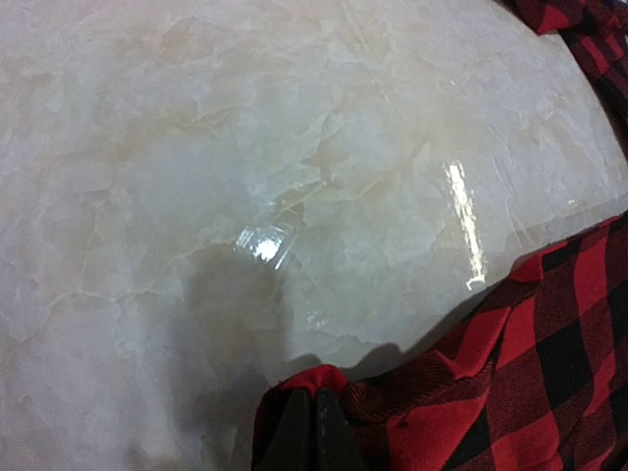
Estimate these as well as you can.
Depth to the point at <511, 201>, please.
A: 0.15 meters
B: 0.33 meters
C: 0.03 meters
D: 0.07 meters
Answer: A
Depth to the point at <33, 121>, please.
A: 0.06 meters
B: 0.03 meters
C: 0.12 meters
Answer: C
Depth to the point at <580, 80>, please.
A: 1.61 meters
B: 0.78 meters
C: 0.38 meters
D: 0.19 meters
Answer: D
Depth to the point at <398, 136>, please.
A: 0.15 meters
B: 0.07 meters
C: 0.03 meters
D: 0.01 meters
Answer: A
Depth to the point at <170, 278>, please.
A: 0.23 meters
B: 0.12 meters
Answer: B
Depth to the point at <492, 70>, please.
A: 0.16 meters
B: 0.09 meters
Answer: A
